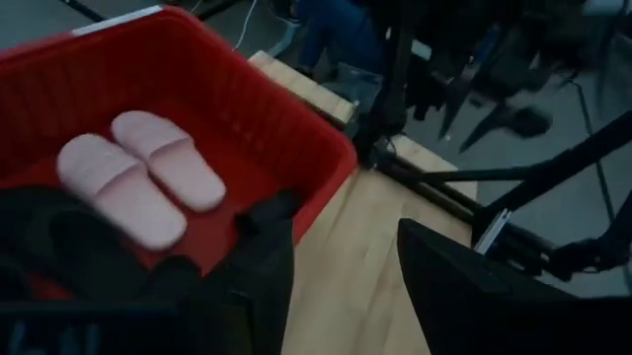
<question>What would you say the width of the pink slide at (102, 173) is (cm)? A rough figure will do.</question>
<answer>10cm, roughly.</answer>
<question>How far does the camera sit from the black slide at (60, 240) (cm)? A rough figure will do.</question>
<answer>Looks like 42cm.</answer>
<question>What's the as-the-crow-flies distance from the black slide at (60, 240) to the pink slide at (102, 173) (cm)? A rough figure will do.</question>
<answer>Close to 11cm.</answer>
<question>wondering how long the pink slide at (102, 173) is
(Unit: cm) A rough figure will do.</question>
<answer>22cm end to end.</answer>
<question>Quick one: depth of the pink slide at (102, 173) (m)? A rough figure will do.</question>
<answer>It's 0.49m away.</answer>
